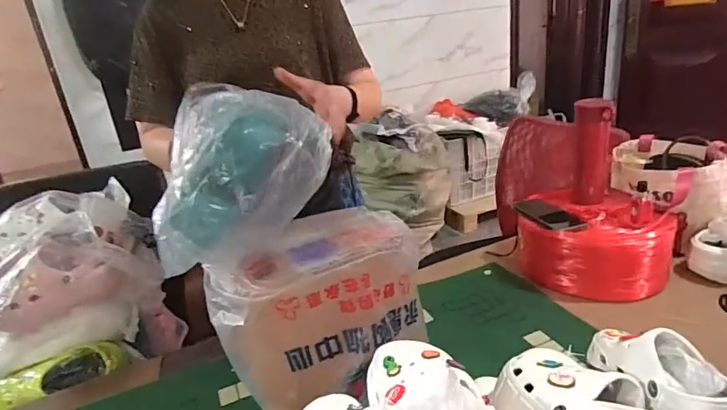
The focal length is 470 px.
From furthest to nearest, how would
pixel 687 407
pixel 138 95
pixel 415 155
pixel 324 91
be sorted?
pixel 415 155, pixel 138 95, pixel 324 91, pixel 687 407

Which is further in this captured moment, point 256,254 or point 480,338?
point 480,338

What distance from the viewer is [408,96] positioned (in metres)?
2.864

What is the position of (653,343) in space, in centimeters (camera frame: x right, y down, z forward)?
(30.0, 14.3, 48.2)

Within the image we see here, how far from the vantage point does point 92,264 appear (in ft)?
3.096

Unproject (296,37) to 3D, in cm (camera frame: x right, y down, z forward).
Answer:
(-13.5, -33.6, 93.7)

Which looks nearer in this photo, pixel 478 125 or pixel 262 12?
pixel 262 12

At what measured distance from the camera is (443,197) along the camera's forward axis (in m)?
2.527

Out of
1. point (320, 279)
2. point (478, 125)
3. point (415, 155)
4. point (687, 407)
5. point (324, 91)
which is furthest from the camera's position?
point (478, 125)

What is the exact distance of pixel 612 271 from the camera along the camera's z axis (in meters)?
0.879

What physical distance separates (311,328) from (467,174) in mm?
2122

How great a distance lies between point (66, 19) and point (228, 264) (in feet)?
6.510

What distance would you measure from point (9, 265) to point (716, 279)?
1.362 meters

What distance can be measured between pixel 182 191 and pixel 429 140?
1.956 metres

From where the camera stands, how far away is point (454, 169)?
104.42 inches

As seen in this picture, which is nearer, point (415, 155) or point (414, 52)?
point (415, 155)

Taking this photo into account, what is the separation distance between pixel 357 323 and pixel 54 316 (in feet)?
2.154

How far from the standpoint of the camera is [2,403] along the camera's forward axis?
0.849 meters

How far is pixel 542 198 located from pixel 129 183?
3.665ft

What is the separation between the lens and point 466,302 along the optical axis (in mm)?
912

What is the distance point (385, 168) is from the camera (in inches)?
86.26

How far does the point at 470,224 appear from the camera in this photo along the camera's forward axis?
2.570 metres

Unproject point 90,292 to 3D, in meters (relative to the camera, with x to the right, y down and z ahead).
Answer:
(-0.557, 0.178, 0.958)
